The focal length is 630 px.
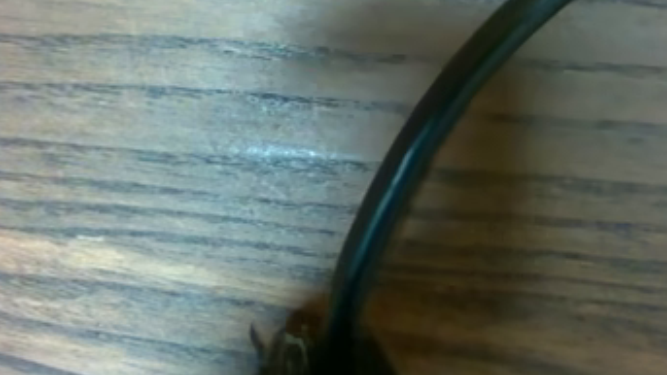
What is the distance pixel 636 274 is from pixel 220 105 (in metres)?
0.07

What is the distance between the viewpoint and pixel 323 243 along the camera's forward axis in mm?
99

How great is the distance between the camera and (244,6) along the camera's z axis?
0.09m

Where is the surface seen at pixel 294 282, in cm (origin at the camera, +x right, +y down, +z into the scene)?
(-0.6, 1.5, 10.1)

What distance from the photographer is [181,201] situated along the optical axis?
0.327ft

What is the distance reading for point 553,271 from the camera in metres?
0.10

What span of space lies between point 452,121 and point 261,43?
0.03 metres

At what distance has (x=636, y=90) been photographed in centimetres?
9.0

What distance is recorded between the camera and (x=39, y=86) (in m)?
0.10

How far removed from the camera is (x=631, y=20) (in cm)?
8.8

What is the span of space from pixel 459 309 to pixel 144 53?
0.06 metres

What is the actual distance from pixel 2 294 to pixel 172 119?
1.64 inches

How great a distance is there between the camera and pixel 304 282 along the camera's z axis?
101 millimetres

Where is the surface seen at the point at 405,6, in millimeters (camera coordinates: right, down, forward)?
(11, -27, 91)

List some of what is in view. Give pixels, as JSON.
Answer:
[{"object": "cable", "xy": [465, 80]}]
